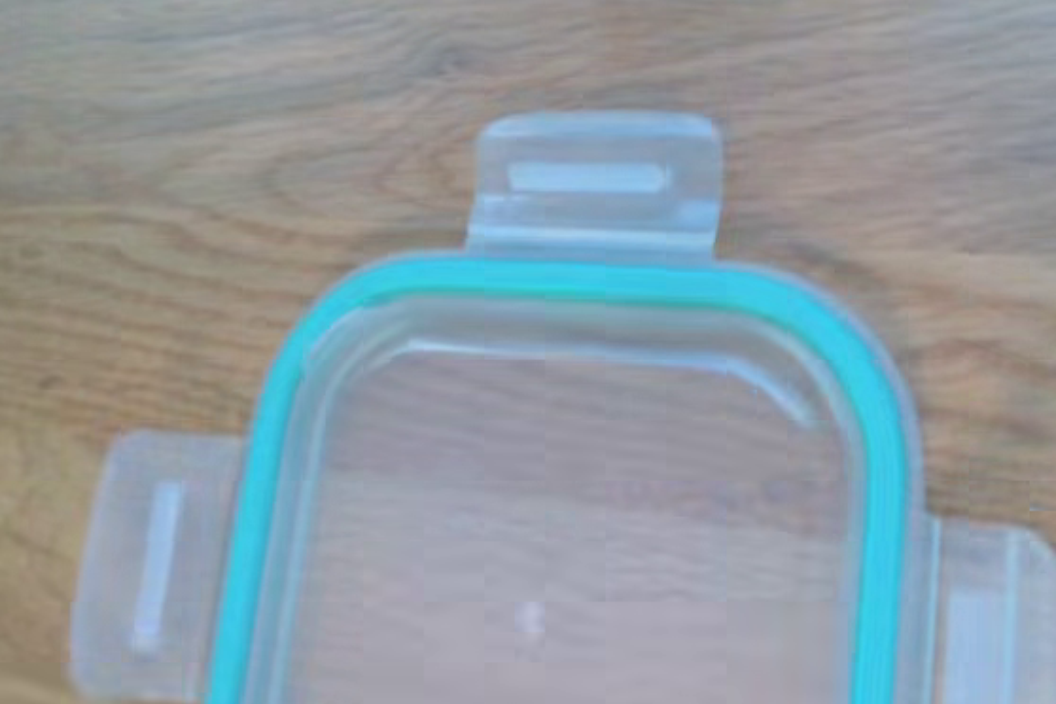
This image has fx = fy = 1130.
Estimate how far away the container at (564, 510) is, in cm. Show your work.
True span ≈ 15.3 cm
Edge pixels: (114, 447), (918, 447)
Apparent span = 918 - 114 = 804 px
Distance = focal length × true span / apparent span = 1130 × 15.3 / 804 = 21.5 cm
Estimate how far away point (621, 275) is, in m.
0.207
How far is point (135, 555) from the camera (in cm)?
22.0
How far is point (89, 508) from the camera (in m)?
0.240
